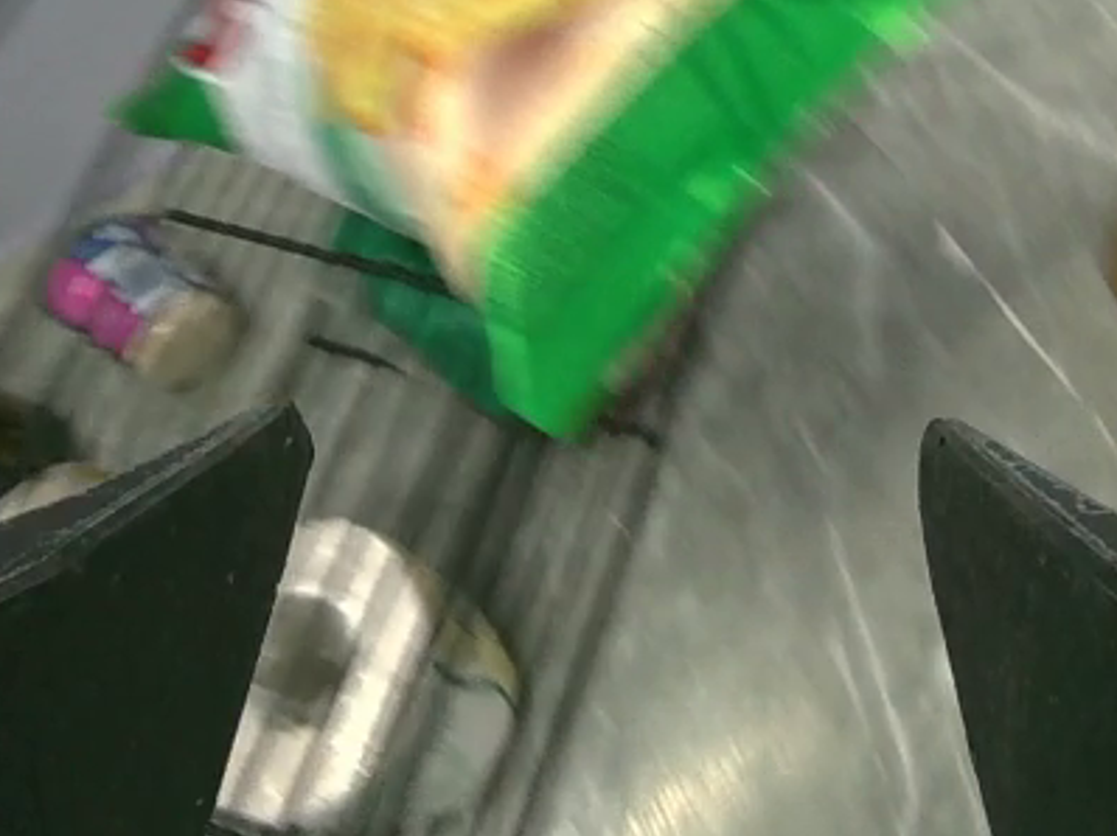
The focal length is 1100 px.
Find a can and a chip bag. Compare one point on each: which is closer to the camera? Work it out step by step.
Can: pixel (113, 287), depth ≈ 51.6 cm
Chip bag: pixel (433, 37), depth ≈ 29.0 cm
Compare the depths: 29.0 < 51.6
Closer: chip bag
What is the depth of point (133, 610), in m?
0.103
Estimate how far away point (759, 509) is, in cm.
48.3
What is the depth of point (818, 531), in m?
0.474
